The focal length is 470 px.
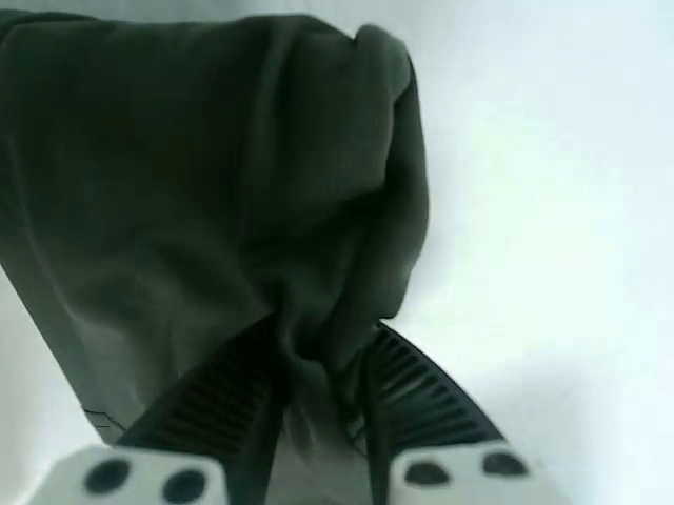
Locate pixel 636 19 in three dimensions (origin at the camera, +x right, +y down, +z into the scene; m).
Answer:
(0.104, -0.084, 0.170)

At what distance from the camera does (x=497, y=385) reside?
221mm

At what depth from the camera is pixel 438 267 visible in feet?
0.65

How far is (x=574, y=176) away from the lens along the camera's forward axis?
189 mm

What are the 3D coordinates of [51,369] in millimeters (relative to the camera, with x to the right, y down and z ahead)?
(-123, 49, 198)

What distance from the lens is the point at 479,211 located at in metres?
0.19

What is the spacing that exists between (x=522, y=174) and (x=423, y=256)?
5.0 cm

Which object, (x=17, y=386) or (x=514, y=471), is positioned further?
(x=17, y=386)

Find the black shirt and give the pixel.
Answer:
(189,157)

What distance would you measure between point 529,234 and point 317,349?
0.378ft

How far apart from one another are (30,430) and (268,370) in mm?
165

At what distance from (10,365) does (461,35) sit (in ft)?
0.72

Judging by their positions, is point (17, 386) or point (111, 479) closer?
point (111, 479)

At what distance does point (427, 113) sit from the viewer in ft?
0.58

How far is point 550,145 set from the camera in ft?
0.60

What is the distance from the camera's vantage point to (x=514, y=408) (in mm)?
227

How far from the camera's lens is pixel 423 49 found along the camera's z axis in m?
0.17

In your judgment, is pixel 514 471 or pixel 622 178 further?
pixel 622 178
